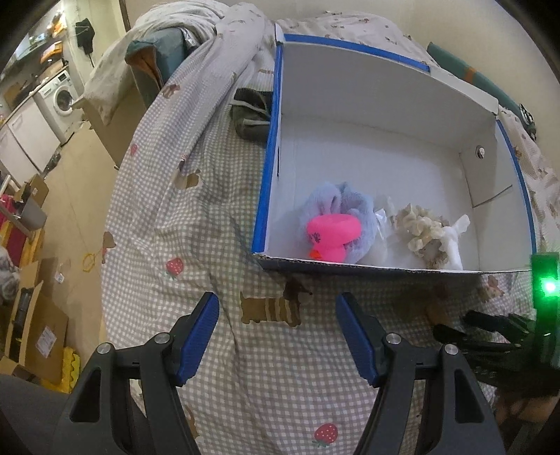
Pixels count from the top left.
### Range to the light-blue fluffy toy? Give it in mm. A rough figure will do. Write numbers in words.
Two hundred four millimetres

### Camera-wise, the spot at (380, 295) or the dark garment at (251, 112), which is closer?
The spot at (380, 295)

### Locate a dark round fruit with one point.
Not in view

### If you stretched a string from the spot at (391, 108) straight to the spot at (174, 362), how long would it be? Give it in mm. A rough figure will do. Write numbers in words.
Three hundred forty-five millimetres

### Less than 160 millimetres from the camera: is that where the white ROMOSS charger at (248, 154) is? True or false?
No white ROMOSS charger in this image

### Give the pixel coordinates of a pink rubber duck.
(332, 234)

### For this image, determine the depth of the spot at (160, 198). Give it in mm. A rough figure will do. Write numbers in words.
Two hundred sixty-three millimetres

